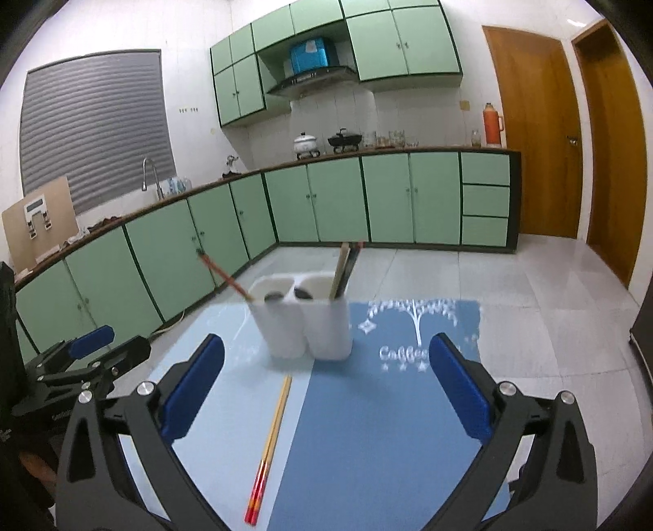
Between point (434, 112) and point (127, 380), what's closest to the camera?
Point (127, 380).

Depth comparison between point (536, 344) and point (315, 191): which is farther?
Point (315, 191).

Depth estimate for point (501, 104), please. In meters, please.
1.4 metres.

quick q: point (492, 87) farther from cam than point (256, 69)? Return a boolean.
False

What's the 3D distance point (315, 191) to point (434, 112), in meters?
1.3 metres.

